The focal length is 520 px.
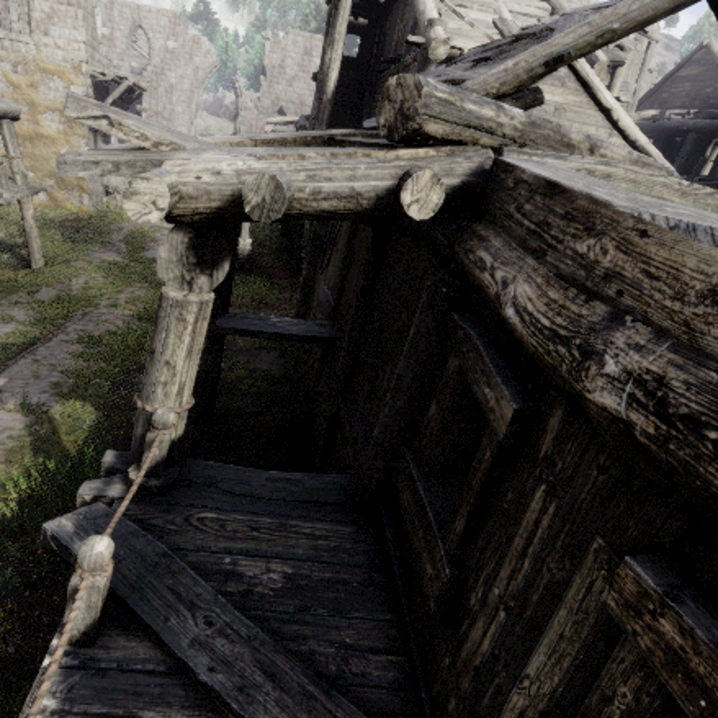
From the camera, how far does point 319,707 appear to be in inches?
113

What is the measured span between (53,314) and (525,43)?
1240cm

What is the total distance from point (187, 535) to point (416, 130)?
3.54 m

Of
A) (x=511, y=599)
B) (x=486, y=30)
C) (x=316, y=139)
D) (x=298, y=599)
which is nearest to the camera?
(x=511, y=599)

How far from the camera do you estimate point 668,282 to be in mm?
1998

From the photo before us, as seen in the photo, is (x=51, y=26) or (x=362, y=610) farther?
(x=51, y=26)

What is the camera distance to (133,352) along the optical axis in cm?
1224

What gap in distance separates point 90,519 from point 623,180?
4871 mm

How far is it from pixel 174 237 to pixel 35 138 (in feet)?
84.3

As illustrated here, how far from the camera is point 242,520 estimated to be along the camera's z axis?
4.36 metres

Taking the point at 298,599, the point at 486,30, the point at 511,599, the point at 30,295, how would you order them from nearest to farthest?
the point at 511,599 → the point at 298,599 → the point at 30,295 → the point at 486,30

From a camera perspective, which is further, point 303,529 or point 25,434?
point 25,434

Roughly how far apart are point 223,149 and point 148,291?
43.2 ft

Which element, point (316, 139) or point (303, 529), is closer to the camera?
point (303, 529)

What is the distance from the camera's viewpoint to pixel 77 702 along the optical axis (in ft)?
8.92

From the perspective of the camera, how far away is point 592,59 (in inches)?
627

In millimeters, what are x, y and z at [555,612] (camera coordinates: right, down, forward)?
(824, 1086, 2234)

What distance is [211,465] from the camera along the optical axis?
196 inches

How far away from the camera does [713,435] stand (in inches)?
61.7

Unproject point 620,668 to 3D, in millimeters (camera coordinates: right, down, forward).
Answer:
(853, 1024, 1736)

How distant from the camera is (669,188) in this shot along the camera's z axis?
4290 millimetres

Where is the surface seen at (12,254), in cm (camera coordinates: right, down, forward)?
(-1297, -386, 1874)

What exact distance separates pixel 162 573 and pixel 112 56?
169 feet
